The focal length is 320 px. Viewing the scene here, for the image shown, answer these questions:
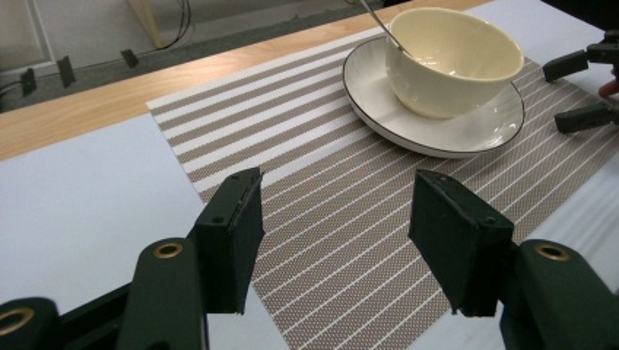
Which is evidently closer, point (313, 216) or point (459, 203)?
point (459, 203)

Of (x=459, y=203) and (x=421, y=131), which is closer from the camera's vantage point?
(x=459, y=203)

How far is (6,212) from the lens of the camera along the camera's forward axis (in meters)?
0.228

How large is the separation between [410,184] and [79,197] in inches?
10.44

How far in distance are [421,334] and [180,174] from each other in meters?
0.214

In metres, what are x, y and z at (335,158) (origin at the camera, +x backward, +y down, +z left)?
(-0.284, -0.015, -0.023)

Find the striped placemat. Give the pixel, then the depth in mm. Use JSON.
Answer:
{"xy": [329, 168], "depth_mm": 276}

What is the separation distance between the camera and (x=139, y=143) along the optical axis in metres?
0.275

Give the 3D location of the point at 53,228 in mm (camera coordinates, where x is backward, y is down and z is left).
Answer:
(-223, 38, 182)

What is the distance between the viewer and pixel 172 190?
0.250m

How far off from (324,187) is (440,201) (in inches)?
7.00

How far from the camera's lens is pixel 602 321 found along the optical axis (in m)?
0.050

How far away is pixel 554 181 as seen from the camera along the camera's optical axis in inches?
11.43

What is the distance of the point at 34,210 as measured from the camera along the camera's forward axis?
0.230 meters

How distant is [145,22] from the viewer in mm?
1390

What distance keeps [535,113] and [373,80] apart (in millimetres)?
184

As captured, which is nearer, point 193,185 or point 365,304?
point 365,304

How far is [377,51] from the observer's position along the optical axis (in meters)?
0.350
